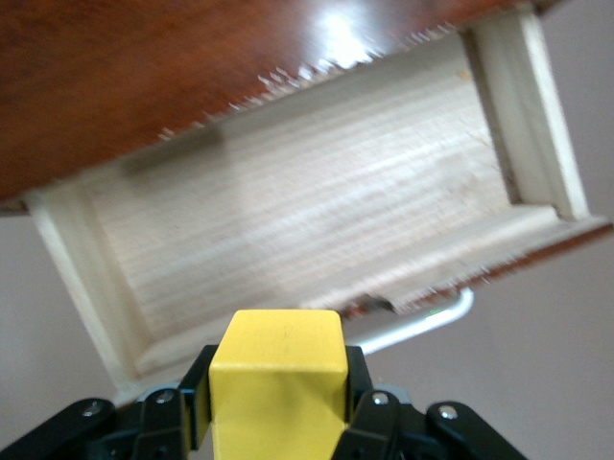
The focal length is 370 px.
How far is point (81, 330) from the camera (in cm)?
39.2
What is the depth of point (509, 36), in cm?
23.8
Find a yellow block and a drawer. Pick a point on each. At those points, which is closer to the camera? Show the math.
Yellow block: at (278, 371), depth ≈ 13.9 cm
Drawer: at (408, 177), depth ≈ 27.9 cm
Compare the depths: 13.9 < 27.9
Closer: yellow block
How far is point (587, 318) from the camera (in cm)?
41.8
